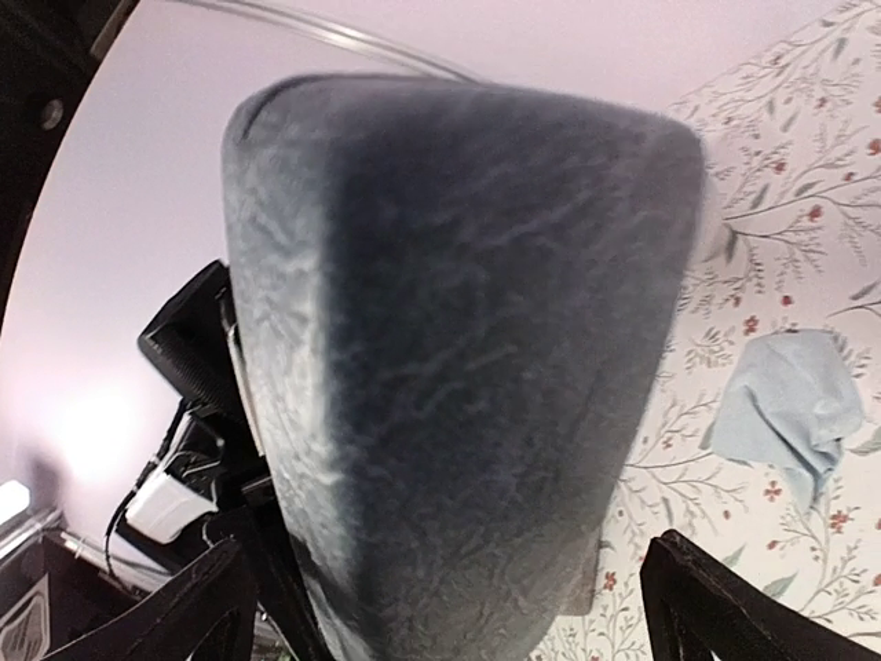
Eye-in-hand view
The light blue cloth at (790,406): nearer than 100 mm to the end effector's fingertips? nope
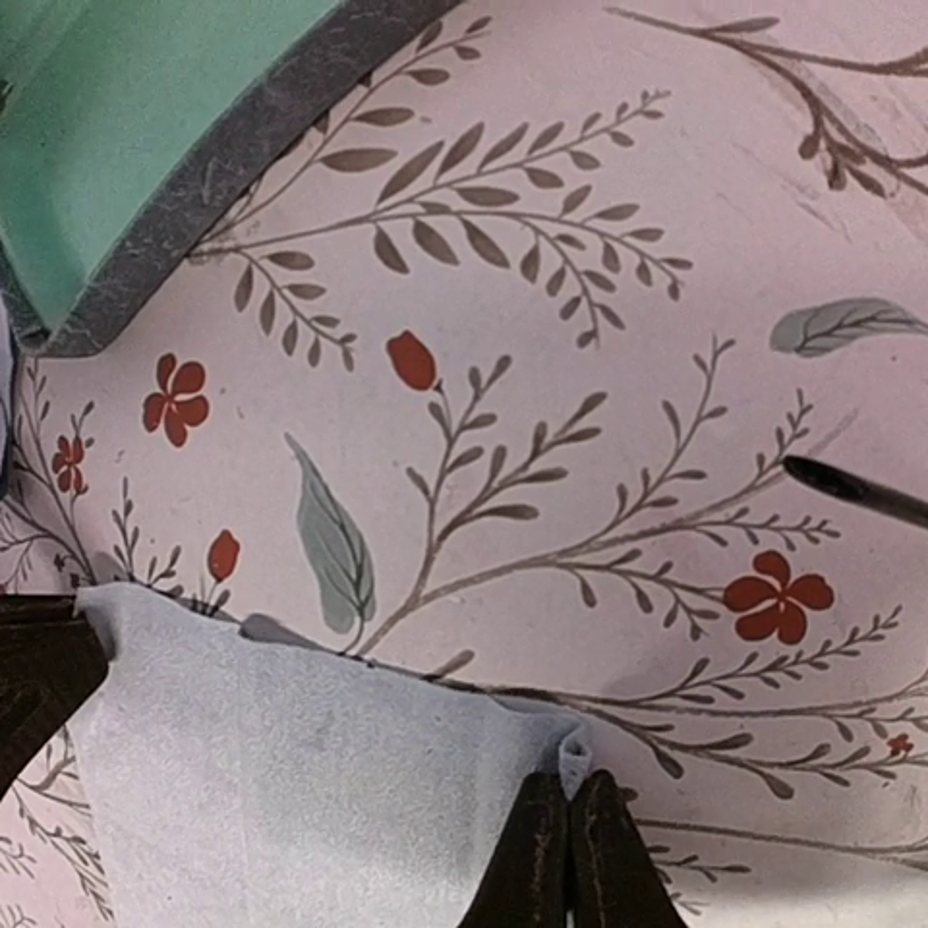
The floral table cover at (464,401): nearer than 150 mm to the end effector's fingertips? yep
